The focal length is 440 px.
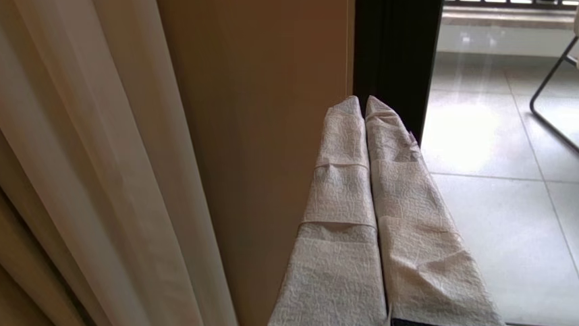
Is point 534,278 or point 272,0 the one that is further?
point 534,278

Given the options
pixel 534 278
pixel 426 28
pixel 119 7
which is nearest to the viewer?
pixel 119 7

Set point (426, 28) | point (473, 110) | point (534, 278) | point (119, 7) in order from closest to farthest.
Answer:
point (119, 7) → point (426, 28) → point (534, 278) → point (473, 110)

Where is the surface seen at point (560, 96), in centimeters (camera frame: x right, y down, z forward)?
(126.2, -30.7, 191.1)

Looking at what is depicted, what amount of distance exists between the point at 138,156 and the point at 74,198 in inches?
2.98

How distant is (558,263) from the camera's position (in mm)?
1346

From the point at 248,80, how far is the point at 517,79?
6.254 ft

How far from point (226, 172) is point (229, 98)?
0.132 m

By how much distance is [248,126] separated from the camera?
1.959 ft

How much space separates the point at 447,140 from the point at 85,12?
1622 millimetres

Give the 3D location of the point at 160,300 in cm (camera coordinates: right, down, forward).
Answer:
(-18.5, 20.0, 66.1)

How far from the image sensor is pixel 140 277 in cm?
62.5

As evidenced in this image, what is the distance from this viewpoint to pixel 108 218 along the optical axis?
52.8 cm

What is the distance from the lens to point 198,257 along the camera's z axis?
64.6cm

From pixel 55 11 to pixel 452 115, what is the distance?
1766 mm

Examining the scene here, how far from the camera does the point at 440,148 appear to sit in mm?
1741

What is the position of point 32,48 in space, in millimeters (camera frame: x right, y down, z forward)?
(-216, -97, 382)

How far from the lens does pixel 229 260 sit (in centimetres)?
80.8

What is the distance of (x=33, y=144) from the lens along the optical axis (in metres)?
0.421

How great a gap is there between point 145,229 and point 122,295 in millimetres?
114

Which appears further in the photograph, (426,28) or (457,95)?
(457,95)

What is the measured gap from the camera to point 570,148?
1690mm

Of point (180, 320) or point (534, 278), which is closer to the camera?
point (180, 320)
